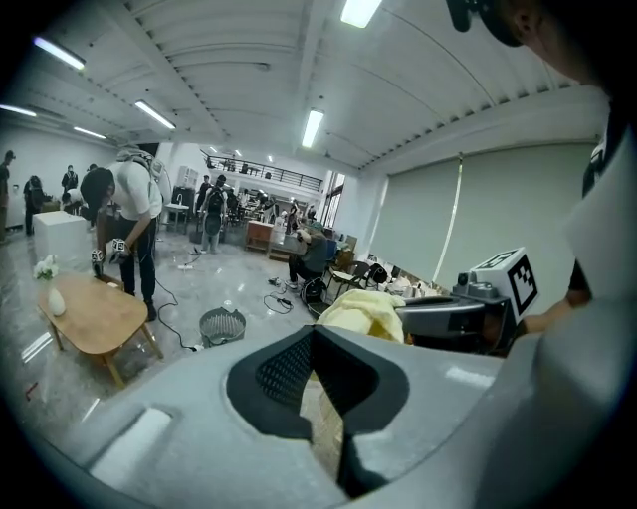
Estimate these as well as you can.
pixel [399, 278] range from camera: 2248 mm
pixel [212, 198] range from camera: 2454 mm
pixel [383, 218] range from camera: 3055 mm
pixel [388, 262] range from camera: 2708 mm
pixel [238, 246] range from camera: 3789 mm
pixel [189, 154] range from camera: 3590 mm
